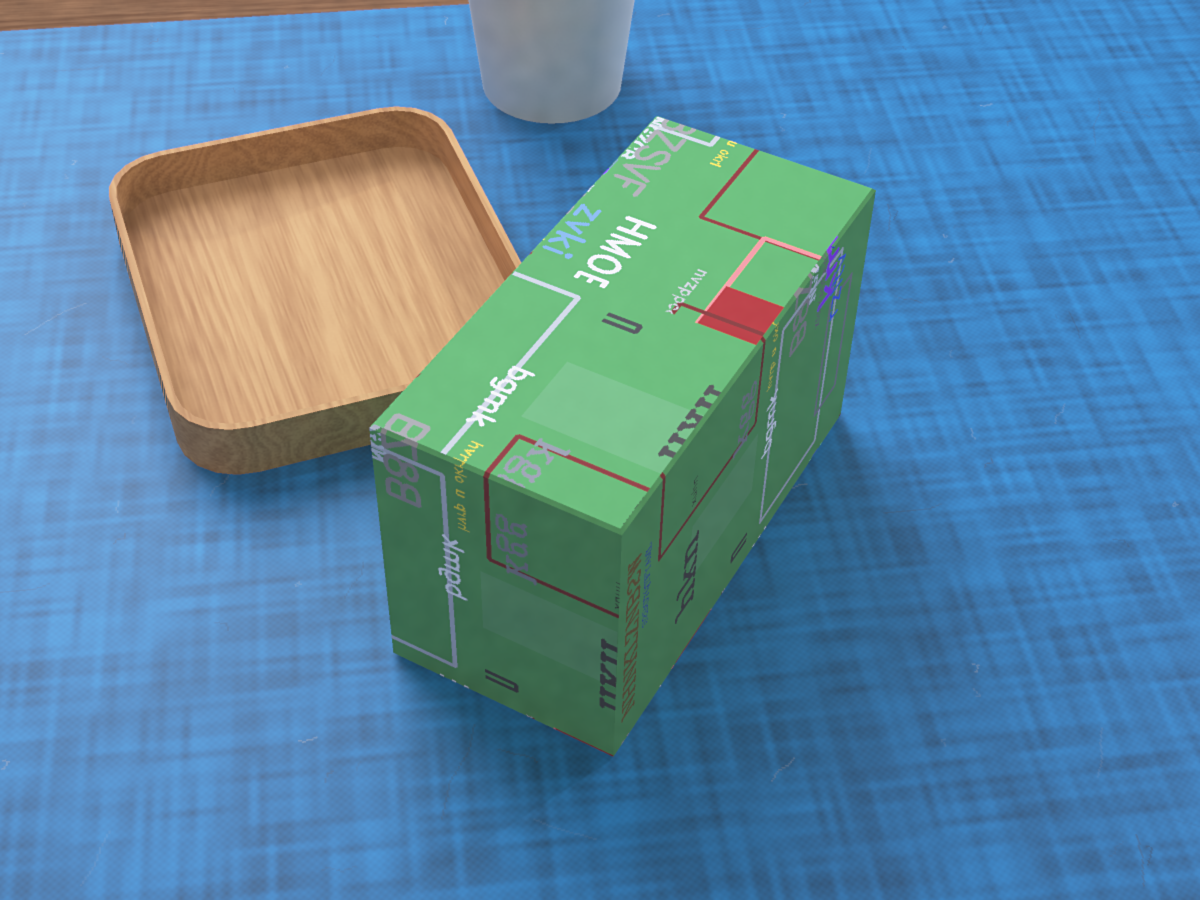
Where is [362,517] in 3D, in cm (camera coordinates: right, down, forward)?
(-6.1, 1.7, 46.0)

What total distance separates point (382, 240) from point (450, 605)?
16.5 cm

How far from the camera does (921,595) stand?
1.461ft

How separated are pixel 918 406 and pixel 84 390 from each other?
0.228 meters

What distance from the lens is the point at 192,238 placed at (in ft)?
1.748

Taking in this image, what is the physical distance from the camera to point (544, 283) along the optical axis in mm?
407

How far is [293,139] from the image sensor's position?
21.70 inches

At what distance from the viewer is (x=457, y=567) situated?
0.392 meters

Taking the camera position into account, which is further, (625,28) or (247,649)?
(625,28)

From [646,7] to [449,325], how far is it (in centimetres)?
18.1

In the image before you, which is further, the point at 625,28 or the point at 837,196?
the point at 625,28

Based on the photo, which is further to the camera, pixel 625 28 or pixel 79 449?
pixel 625 28

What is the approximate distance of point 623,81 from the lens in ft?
1.963

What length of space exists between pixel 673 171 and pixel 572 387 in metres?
0.080

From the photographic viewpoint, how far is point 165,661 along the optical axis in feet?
1.402

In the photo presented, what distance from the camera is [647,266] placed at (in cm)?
41.1

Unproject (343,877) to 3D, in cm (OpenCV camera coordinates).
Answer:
(-5.5, 9.2, 38.8)
